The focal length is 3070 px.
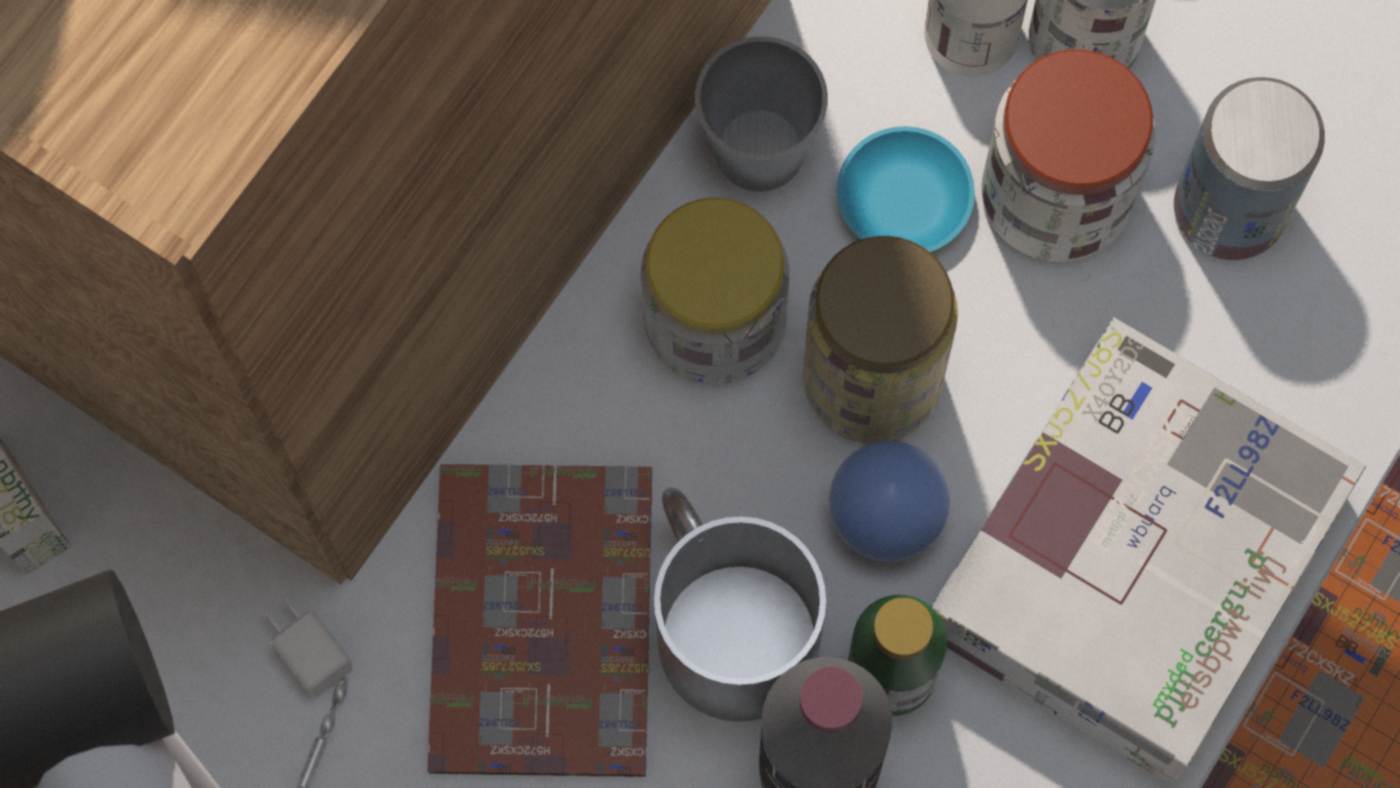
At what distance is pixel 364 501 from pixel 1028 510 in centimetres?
35.7

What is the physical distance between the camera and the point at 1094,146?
1.658 m

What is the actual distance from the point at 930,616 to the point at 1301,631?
1.040m

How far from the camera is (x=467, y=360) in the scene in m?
1.661

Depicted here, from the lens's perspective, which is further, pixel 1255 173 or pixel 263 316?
pixel 1255 173

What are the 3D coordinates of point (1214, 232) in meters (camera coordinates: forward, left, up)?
(1.726, -0.289, 0.091)

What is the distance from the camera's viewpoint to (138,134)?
1208 mm

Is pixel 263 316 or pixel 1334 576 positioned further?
pixel 1334 576

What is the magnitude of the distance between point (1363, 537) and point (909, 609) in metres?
1.083

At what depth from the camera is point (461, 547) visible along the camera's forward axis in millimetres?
1708

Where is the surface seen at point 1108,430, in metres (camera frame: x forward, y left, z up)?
(1.671, -0.222, -0.020)

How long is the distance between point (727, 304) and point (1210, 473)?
0.911 feet

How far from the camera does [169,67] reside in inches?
47.89

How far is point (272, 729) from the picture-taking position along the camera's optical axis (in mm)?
1689

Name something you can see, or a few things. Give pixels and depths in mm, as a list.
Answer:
- bottle [900,649]: 1581 mm
- jar [878,339]: 1602 mm

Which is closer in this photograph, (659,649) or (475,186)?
(475,186)

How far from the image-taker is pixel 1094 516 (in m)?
1.657

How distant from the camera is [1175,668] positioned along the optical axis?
163.3 cm
